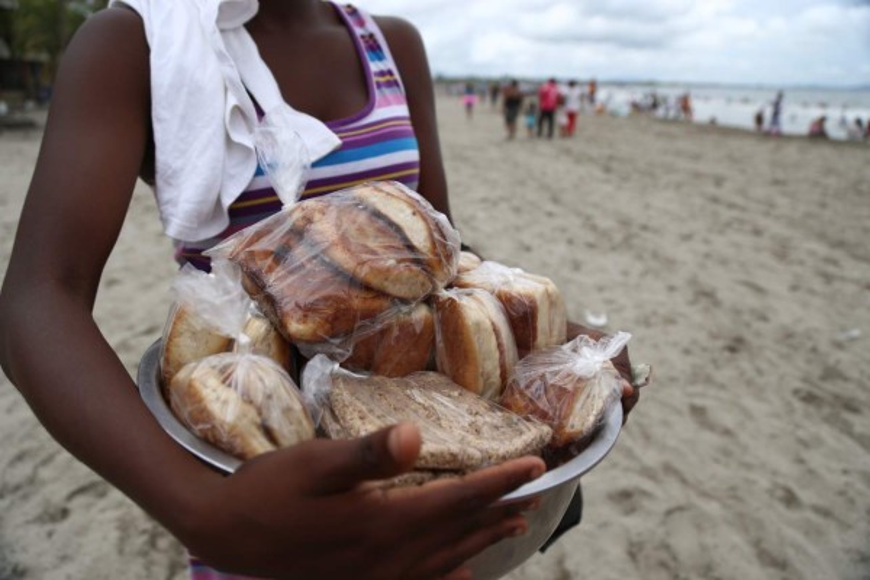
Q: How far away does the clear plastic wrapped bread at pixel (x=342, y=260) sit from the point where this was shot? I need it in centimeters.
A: 51.0 centimeters
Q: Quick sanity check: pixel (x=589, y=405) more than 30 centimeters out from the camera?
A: yes
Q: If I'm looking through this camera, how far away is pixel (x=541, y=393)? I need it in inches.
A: 21.5 inches
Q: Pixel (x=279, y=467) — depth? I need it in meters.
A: 0.398 meters
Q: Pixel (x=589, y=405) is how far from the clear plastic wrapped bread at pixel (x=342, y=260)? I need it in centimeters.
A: 20.3 centimeters
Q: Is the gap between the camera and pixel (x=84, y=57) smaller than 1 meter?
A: yes
